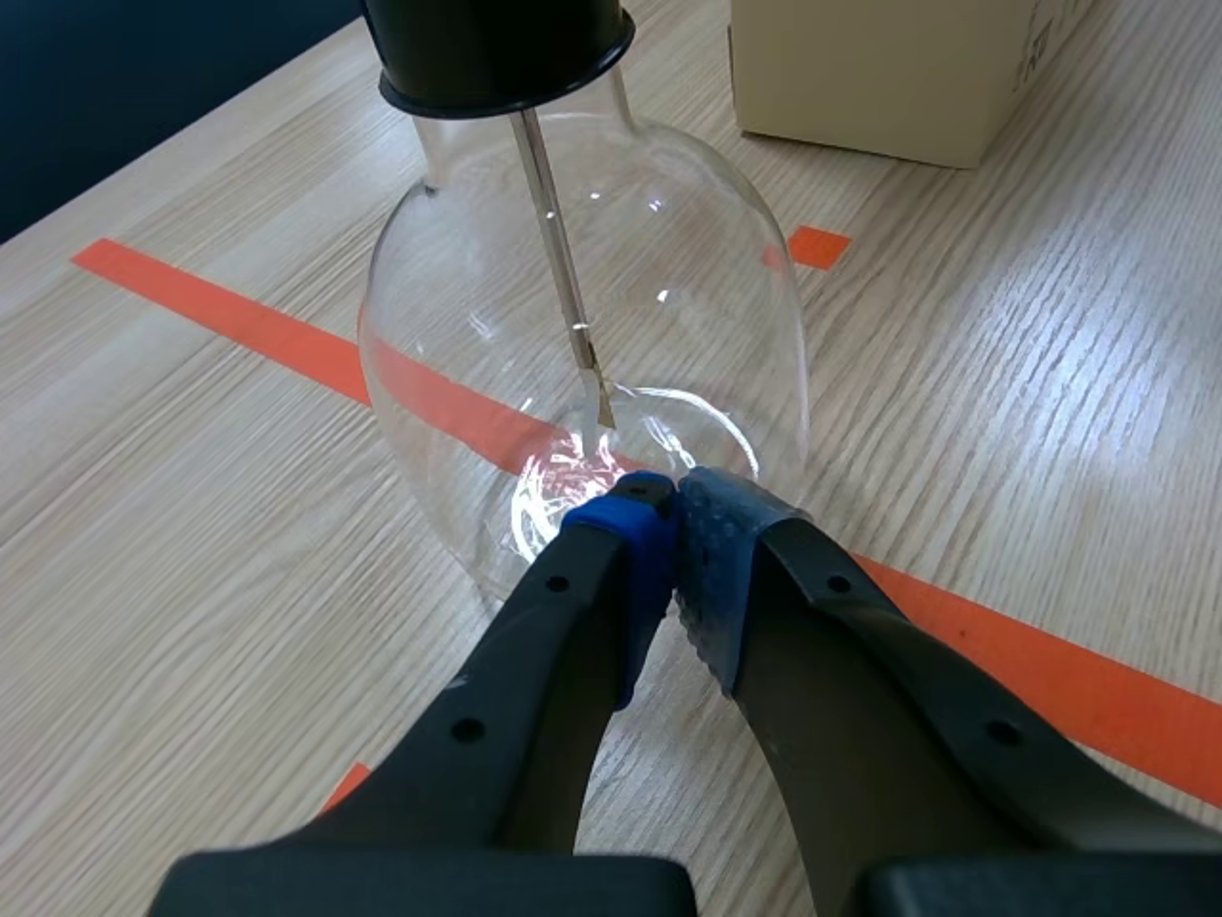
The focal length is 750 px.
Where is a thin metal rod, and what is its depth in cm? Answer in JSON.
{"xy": [527, 134], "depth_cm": 10.9}
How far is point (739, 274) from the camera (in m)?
0.138
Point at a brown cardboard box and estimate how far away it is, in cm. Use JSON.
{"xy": [898, 77], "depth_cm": 25.3}
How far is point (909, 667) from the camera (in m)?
0.076
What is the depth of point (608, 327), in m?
0.129
